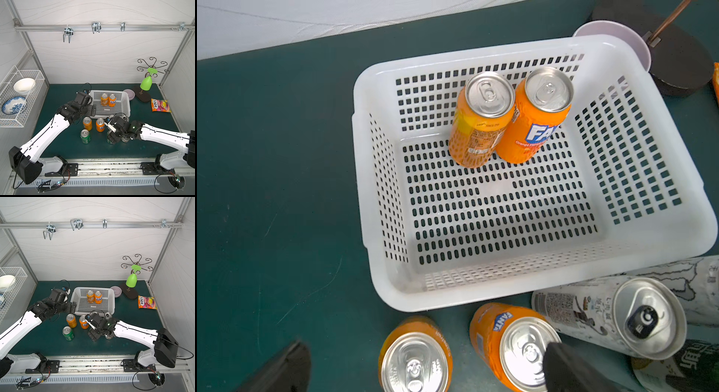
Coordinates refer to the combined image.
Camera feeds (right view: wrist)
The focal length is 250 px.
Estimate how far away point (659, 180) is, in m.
0.273
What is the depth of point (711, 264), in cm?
20.1
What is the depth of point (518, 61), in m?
0.310
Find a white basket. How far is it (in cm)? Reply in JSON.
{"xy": [676, 247], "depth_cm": 23.8}
